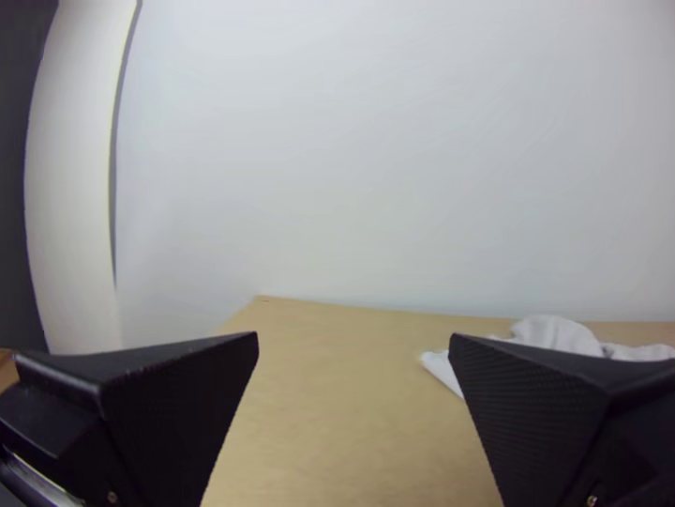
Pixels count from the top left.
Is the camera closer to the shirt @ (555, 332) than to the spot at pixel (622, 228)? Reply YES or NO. YES
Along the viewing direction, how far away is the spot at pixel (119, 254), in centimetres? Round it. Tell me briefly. The spot at pixel (119, 254) appears at a camera distance of 65 cm.
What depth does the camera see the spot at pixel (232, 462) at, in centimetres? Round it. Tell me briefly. Along the camera's viewing axis, the spot at pixel (232, 462) is 21 cm out.
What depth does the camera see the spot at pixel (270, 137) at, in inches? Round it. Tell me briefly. Along the camera's viewing axis, the spot at pixel (270, 137) is 22 in out.
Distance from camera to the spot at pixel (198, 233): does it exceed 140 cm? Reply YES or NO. NO
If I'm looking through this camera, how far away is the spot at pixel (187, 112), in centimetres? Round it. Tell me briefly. Relative to the camera, the spot at pixel (187, 112) sits at a depth of 56 cm.
